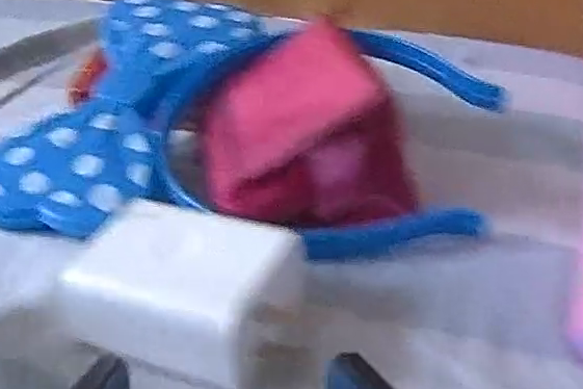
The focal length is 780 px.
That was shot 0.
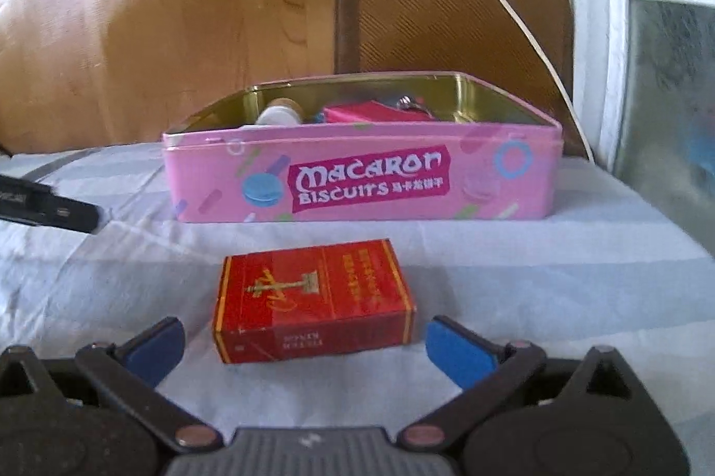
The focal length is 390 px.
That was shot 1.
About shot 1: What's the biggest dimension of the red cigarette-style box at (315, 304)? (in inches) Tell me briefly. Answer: Roughly 3.4 inches.
